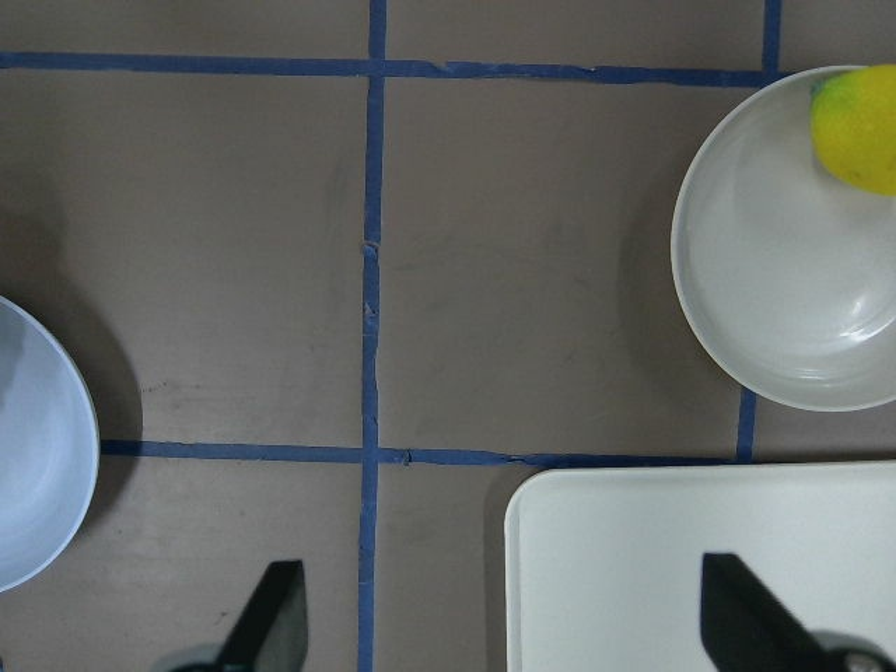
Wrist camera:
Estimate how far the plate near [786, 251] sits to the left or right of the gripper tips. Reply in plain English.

I need to move sideways to line up with the plate near [786, 251], and the move is 19.4 cm to the right.

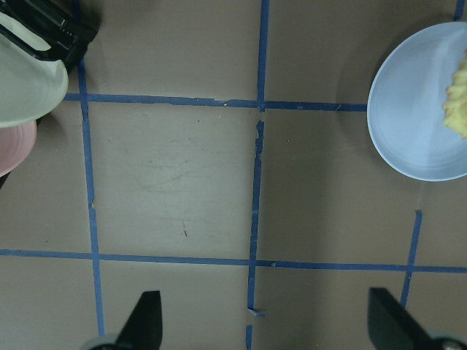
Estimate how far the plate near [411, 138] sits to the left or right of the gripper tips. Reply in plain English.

I need to move sideways to line up with the plate near [411, 138], and the move is 22.9 cm to the right.

